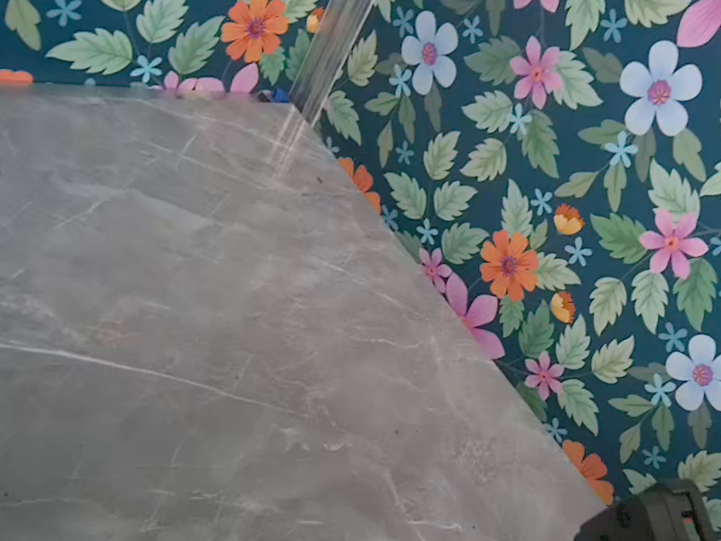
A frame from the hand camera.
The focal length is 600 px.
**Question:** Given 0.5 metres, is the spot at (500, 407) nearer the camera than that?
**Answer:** nope

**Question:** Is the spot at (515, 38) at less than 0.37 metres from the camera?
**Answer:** nope

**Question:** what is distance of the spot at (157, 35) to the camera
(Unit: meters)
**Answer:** 0.760

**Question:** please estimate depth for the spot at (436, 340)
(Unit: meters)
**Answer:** 0.714

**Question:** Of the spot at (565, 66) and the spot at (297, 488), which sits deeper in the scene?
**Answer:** spot at (565, 66)

